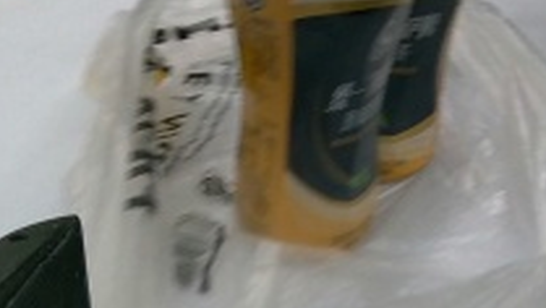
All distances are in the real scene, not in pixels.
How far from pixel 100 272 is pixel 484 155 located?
0.19 m

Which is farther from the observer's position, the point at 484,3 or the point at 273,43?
the point at 484,3

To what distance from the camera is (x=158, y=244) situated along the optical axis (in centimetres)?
24.5

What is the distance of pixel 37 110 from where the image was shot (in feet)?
1.05

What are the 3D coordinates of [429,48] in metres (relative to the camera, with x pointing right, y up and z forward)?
(0.061, 0.041, 0.226)

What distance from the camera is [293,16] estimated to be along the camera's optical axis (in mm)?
164

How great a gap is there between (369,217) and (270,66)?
0.287 ft

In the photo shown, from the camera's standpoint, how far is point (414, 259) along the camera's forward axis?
9.40 inches

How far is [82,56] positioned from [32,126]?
2.81 inches

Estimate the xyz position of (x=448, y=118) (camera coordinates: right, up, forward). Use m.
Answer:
(0.093, 0.018, 0.304)

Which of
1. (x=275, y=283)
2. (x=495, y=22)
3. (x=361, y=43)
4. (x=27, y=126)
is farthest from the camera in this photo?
(x=495, y=22)

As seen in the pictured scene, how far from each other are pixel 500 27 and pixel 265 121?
0.25 metres

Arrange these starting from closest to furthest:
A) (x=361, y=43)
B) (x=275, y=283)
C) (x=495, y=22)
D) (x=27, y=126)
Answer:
(x=361, y=43), (x=275, y=283), (x=27, y=126), (x=495, y=22)

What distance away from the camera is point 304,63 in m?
0.17

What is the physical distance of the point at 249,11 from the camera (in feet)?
0.56

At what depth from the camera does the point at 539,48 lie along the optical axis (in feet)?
1.21

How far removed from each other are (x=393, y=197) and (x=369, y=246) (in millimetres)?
29

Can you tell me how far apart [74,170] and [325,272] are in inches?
5.34

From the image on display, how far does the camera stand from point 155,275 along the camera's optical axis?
233mm

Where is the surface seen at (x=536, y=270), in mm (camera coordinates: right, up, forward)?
(111, -49, 233)

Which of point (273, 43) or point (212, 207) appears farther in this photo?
point (212, 207)

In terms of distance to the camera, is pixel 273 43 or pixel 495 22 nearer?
pixel 273 43

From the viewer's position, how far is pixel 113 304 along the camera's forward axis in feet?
0.73
